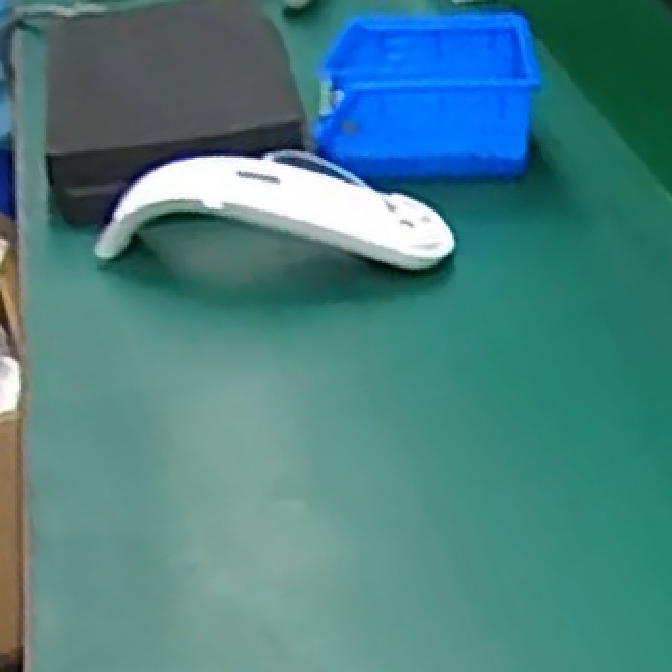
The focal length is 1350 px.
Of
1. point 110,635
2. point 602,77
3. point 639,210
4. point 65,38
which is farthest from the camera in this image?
point 65,38

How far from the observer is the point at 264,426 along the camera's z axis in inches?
26.12

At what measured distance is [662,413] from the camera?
2.123 ft

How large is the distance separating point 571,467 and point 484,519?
0.052 m

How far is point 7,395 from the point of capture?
1.285 meters

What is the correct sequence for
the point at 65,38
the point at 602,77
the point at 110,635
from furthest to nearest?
the point at 65,38
the point at 602,77
the point at 110,635

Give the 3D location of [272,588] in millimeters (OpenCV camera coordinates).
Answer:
(-26, 106, 582)

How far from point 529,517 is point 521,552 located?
2.2 centimetres

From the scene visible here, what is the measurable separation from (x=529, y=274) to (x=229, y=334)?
0.572 ft

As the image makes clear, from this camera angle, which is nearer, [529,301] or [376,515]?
[376,515]

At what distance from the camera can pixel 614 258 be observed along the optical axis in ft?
2.455

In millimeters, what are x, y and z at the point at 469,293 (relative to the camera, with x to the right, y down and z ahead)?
(76, -24, 758)

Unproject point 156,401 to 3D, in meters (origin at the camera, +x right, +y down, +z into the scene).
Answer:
(-0.086, 0.031, 0.673)

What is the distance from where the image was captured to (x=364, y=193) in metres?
0.770

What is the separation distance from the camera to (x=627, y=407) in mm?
653

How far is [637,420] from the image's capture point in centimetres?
64.5

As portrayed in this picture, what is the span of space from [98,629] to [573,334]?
0.286m

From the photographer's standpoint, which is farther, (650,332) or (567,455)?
(650,332)

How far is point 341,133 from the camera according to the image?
0.823 m

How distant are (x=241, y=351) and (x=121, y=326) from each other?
0.225ft

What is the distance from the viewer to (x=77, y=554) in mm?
597

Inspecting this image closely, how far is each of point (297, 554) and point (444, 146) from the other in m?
0.323
